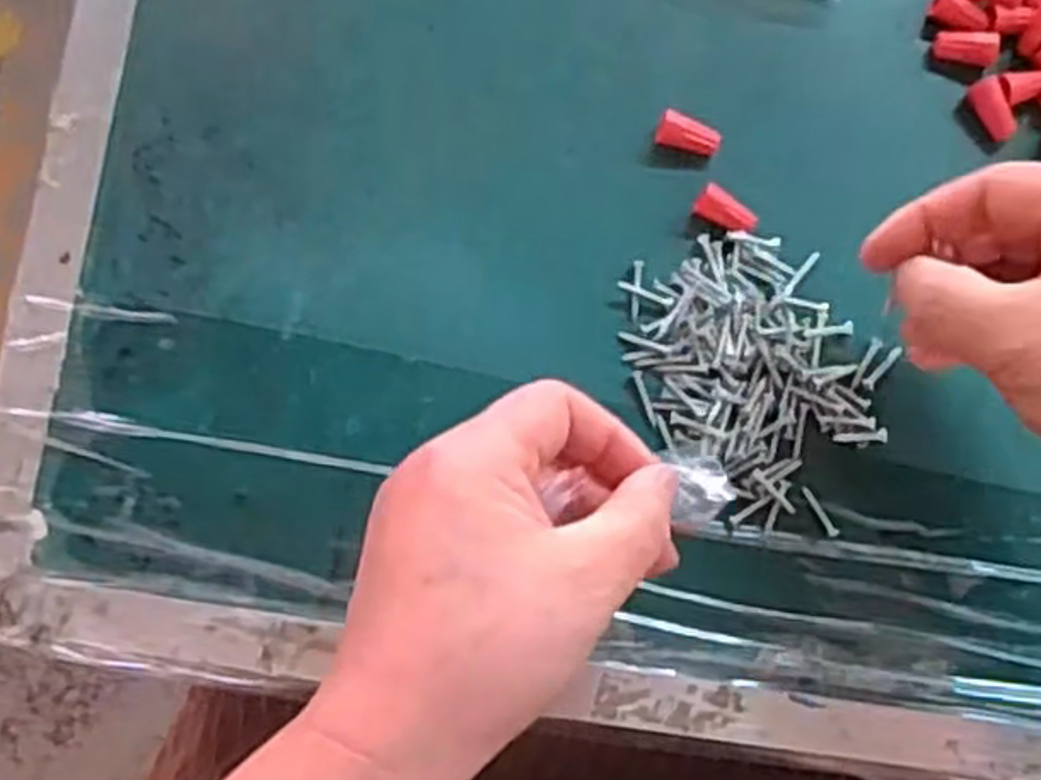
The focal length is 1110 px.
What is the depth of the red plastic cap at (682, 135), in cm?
40.3
